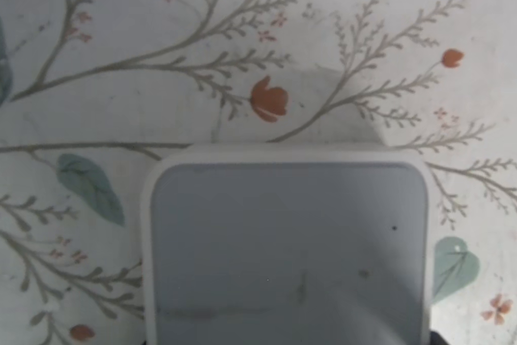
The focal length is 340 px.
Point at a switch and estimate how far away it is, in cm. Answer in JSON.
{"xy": [288, 273], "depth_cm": 7.8}
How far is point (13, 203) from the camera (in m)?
0.093
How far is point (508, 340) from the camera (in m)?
0.124
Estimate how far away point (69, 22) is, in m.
0.090
